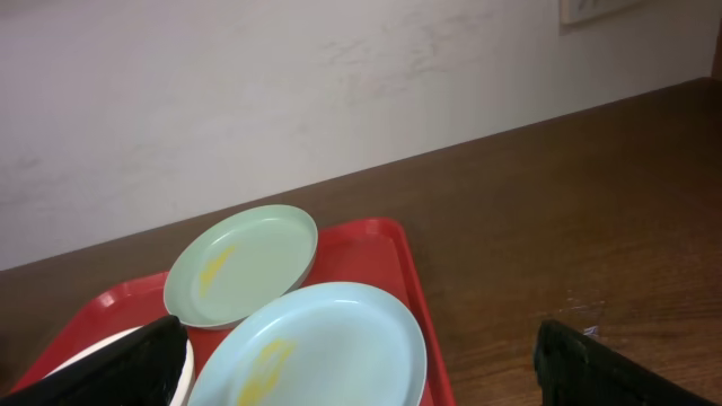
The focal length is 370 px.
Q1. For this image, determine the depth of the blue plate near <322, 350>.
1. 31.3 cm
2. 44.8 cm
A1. 1. 31.3 cm

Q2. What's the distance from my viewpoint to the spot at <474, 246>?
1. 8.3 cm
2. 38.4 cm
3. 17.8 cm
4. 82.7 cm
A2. 2. 38.4 cm

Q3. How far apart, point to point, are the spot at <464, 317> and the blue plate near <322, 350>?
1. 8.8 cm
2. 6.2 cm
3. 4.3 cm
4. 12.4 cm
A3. 4. 12.4 cm

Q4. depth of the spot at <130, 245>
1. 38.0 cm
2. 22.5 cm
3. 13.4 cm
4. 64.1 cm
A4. 4. 64.1 cm

